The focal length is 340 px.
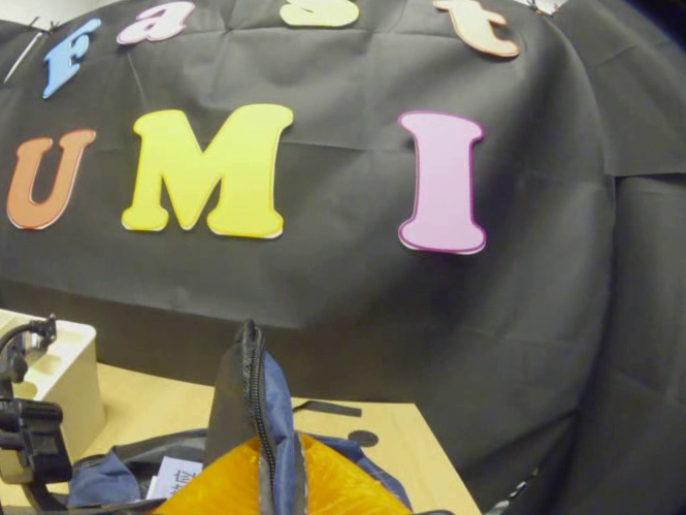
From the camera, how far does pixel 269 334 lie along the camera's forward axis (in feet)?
2.062

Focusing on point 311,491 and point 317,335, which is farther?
point 317,335

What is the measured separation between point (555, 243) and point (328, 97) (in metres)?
0.562

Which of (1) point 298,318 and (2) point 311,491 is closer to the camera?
(2) point 311,491

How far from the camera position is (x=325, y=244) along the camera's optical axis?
0.625 meters

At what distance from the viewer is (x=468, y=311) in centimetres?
63.5

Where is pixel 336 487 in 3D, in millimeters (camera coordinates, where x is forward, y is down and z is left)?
(82, 79, -2)

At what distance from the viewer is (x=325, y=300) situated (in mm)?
627

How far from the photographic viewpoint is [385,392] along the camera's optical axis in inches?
26.98

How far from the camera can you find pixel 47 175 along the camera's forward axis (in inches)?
24.67

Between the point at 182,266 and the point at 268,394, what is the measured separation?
22.72 inches

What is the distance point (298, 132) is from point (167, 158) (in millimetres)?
288

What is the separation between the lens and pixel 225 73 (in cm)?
64.8

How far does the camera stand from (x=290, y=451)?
0.106 meters

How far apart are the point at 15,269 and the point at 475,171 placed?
1.157m

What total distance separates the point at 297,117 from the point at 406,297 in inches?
17.96

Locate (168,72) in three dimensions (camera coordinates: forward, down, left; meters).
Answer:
(0.647, -0.549, 0.384)

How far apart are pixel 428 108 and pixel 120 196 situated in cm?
69.8

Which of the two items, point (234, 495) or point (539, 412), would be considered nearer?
point (234, 495)

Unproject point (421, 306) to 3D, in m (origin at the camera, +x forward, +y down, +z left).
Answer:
(0.635, 0.099, -0.153)

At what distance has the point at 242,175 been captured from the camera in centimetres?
63.9
